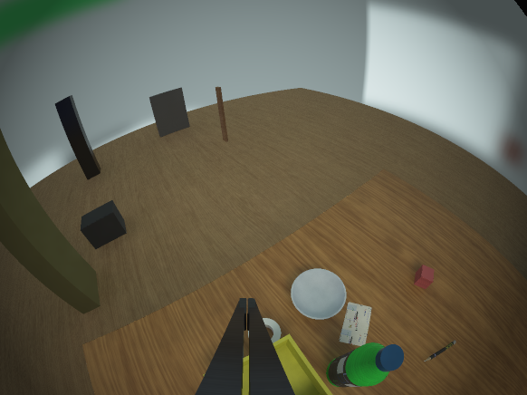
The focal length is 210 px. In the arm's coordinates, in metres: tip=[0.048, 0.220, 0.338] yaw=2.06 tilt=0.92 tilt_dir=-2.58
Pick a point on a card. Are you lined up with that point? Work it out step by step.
Card: at (356, 324)
Going straight down, the gripper lands at: (260, 351)
Error right in the image ≈ 0.185 m
Error up in the image ≈ 0.031 m
Image right, in the arm's axes = (cos(yaw), sin(yaw)) = (cos(2.06), sin(2.06)) = (-0.470, 0.883)
Image up, in the arm's axes = (-sin(yaw), cos(yaw)) = (-0.883, -0.470)
Move = error right × image right + error up × image up = 0.185 × (-0.470, 0.883) + 0.031 × (-0.883, -0.470) = (-0.114, 0.149) m
New position = tip + move = (0.048, 0.220) + (-0.114, 0.149) = (-0.066, 0.369) m
Distance to move = √((-0.114)² + 0.149²) = 0.188 m
Lined up (within 0.02 m)? 0.188 ≥ 0.02, so no
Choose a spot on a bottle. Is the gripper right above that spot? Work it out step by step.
Bottle: at (365, 365)
Going straight down, the gripper lands at: (260, 351)
Error right in the image ≈ 0.124 m
Error up in the image ≈ -0.056 m
Image right, in the arm's axes = (cos(yaw), sin(yaw)) = (cos(2.06), sin(2.06)) = (-0.470, 0.883)
Image up, in the arm's axes = (-sin(yaw), cos(yaw)) = (-0.883, -0.470)
Move = error right × image right + error up × image up = 0.124 × (-0.470, 0.883) + (-0.056) × (-0.883, -0.470) = (-0.009, 0.136) m
New position = tip + move = (0.048, 0.220) + (-0.009, 0.136) = (0.039, 0.356) m
Distance to move = √((-0.009)² + 0.136²) = 0.136 m
Lined up (within 0.02 m)? 0.136 ≥ 0.02, so no
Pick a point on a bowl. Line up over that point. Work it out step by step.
Bowl: at (318, 293)
Going straight down, the gripper lands at: (260, 351)
Error right in the image ≈ 0.119 m
Error up in the image ≈ 0.108 m
Image right, in the arm's axes = (cos(yaw), sin(yaw)) = (cos(2.06), sin(2.06)) = (-0.470, 0.883)
Image up, in the arm's axes = (-sin(yaw), cos(yaw)) = (-0.883, -0.470)
Move = error right × image right + error up × image up = 0.119 × (-0.470, 0.883) + 0.108 × (-0.883, -0.470) = (-0.151, 0.054) m
New position = tip + move = (0.048, 0.220) + (-0.151, 0.054) = (-0.103, 0.274) m
Distance to move = √((-0.151)² + 0.054²) = 0.160 m
Lined up already (within 0.02 m)? 0.160 ≥ 0.02, so no
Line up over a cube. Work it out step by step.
Cube: at (424, 276)
Going straight down, the gripper lands at: (260, 351)
Error right in the image ≈ 0.365 m
Error up in the image ≈ 0.086 m
Image right, in the arm's axes = (cos(yaw), sin(yaw)) = (cos(2.06), sin(2.06)) = (-0.470, 0.883)
Image up, in the arm's axes = (-sin(yaw), cos(yaw)) = (-0.883, -0.470)
Move = error right × image right + error up × image up = 0.365 × (-0.470, 0.883) + 0.086 × (-0.883, -0.470) = (-0.247, 0.282) m
New position = tip + move = (0.048, 0.220) + (-0.247, 0.282) = (-0.199, 0.502) m
Distance to move = √((-0.247)² + 0.282²) = 0.375 m
Lined up already (within 0.02 m)? 0.375 ≥ 0.02, so no
